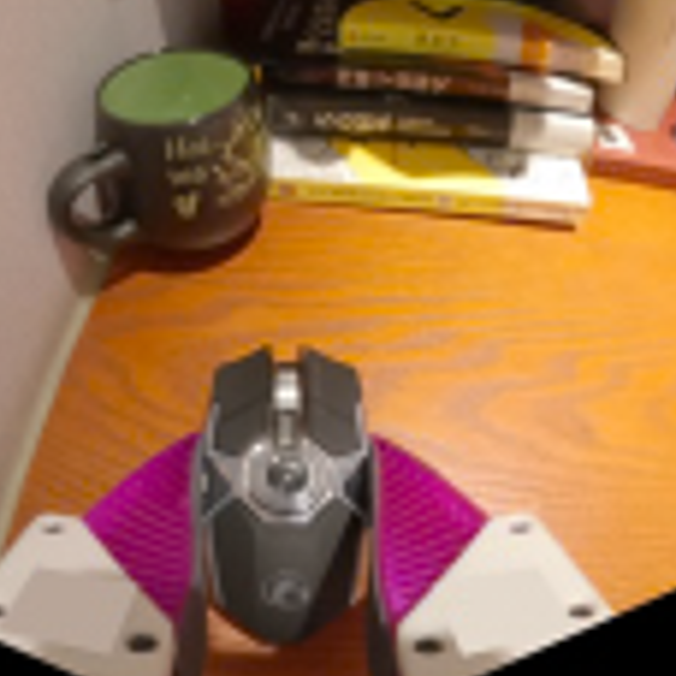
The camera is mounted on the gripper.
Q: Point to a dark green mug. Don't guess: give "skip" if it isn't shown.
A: <169, 157>
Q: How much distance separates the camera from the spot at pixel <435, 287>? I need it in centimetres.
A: Roughly 29 centimetres from the viewpoint.
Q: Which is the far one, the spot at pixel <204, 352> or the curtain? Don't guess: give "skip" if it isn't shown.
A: skip
